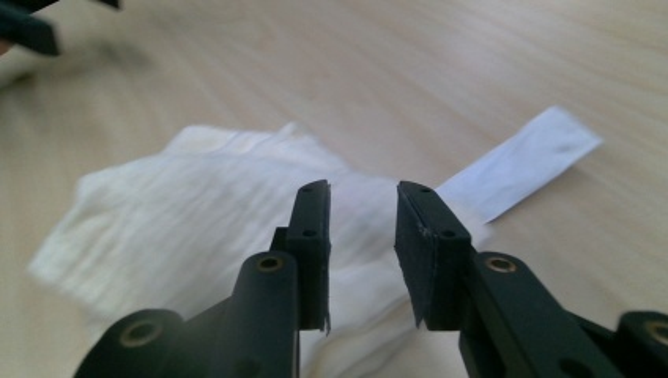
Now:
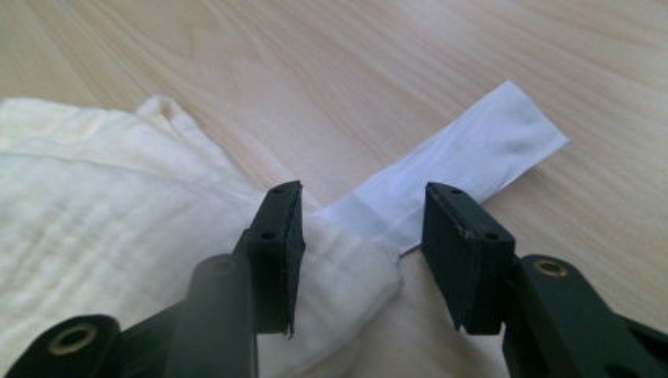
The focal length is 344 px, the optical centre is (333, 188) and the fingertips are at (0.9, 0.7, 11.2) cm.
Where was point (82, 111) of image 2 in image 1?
[240, 134]
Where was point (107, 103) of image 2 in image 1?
[255, 128]
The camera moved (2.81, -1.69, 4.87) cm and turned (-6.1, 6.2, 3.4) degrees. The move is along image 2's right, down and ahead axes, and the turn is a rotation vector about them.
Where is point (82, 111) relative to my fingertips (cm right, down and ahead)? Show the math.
Match in image 1: (240, 134)
Lens distortion: small
Without the rotation = (240, 134) rotated by (6.1, -6.2, -3.4) degrees = (192, 100)
Parallax in x = 192 - 82 = 110 px
Pixels from centre = 192 - 333 = -141 px
Depth = (focal length * move right - pixels from centre * move ahead) / parallax = (344 * 2.81 - (-141) * 4.87) / 110 = (966.64 - (-686.67)) / 110 = 1653.31 / 110 = 15.0 cm
Right of the camera ~ -11.1 cm
Down from the camera ~ -3.4 cm
From the fingertips = (right, down, depth) - fingertips = (-11.1, -3.4, 15.0) - (0.9, 0.7, 11.2) = (-12.0, -4.1, 3.8) cm
Would the fingertips close on that exact spot? no
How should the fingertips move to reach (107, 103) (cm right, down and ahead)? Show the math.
Match in image 1: (255, 128)
Lens distortion: small
Without the rotation = (255, 128) rotated by (6.1, -6.2, -3.4) degrees = (207, 93)
Parallax in x = 207 - 107 = 100 px
Pixels from centre = 207 - 333 = -126 px
Depth = (focal length * move right - pixels from centre * move ahead) / parallax = (344 * 2.81 - (-126) * 4.87) / 100 = (966.64 - (-613.62)) / 100 = 1580.26 / 100 = 15.8 cm
Right of the camera ~ -10.5 cm
Down from the camera ~ -4.0 cm
From the fingertips = (right, down, depth) - fingertips = (-10.5, -4.0, 15.8) - (0.9, 0.7, 11.2) = (-11.4, -4.7, 4.6) cm
Would the fingertips close on that exact spot? no
